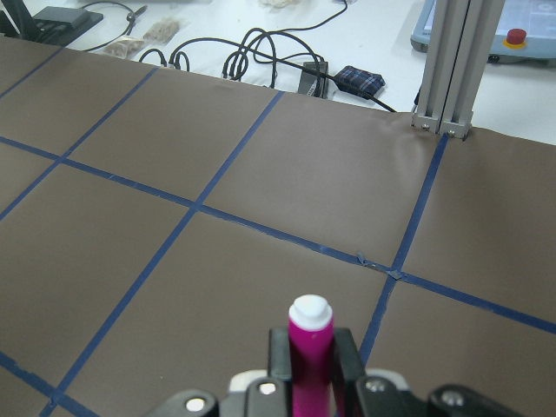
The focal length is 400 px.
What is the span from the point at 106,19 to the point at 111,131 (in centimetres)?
57.5

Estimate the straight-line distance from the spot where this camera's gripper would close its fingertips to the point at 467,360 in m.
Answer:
0.255

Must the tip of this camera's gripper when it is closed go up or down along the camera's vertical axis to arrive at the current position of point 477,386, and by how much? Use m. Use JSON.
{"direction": "down", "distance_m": 0.092}

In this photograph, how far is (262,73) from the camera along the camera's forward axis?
73.8 cm

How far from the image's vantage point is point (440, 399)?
0.104 m

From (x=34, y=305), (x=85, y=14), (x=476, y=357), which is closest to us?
(x=476, y=357)

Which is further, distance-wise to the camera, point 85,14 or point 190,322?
point 85,14

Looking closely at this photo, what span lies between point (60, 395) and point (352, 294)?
29.3 cm

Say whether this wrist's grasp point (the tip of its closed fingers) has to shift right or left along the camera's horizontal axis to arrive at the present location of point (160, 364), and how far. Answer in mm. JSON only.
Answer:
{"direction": "left", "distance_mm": 125}

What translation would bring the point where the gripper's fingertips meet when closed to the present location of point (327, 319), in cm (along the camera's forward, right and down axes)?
(-2.2, 0.4, -2.0)

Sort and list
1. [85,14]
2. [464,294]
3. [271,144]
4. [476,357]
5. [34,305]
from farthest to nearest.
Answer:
[85,14] > [271,144] > [34,305] > [464,294] > [476,357]

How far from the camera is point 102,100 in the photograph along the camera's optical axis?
0.664 m

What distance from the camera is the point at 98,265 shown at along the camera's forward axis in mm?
462

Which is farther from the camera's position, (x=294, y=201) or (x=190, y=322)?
(x=294, y=201)

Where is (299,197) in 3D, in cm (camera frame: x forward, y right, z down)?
(48.6, 2.3, -1.3)

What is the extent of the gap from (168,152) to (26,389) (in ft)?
1.057

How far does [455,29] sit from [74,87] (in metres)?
0.609

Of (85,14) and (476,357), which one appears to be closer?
(476,357)

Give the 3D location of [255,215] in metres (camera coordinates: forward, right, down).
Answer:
(0.478, -0.028, 0.008)

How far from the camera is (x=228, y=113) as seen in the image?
1.971 feet

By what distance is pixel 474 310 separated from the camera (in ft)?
1.237

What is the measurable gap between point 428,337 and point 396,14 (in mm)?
719

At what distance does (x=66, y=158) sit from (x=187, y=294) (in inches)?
12.24

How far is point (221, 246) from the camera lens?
457mm

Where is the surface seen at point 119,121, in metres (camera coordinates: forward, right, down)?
(0.624, -0.248, -0.135)

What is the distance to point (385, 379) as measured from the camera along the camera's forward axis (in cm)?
11.3

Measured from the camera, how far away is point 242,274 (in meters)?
0.432
